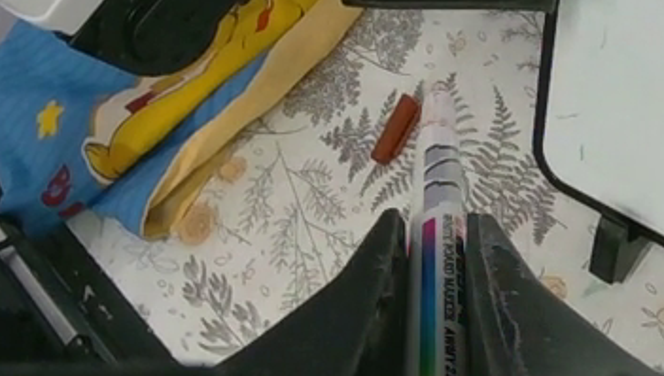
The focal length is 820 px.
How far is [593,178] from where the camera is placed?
1.165ft

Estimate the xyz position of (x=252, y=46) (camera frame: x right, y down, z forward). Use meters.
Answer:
(-0.049, -0.091, 0.531)

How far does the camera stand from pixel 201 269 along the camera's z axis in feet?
1.64

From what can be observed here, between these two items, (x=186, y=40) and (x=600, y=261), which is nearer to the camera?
(x=600, y=261)

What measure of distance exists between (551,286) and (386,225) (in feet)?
0.90

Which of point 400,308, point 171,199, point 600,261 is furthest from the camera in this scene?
point 171,199

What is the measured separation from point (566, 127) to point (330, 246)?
0.16 m

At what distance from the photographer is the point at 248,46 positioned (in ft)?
1.75

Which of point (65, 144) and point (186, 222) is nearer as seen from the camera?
point (186, 222)

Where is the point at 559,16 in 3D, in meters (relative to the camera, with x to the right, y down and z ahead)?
(0.095, -0.072, 0.329)

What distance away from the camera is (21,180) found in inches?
23.01

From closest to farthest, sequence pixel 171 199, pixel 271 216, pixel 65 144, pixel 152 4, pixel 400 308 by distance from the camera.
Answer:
pixel 400 308
pixel 152 4
pixel 271 216
pixel 171 199
pixel 65 144

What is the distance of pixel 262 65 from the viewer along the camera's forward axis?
0.51 meters

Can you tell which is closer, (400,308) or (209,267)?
(400,308)

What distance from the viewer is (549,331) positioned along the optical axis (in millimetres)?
88

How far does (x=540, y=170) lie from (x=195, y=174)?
0.23 m

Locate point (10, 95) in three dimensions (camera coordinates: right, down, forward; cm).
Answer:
(-22.8, -6.8, 62.0)

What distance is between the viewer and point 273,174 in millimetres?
503

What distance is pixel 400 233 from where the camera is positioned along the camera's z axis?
13.1cm

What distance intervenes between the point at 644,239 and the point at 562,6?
115mm

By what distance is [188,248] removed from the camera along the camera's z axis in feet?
1.68

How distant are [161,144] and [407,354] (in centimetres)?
45.1
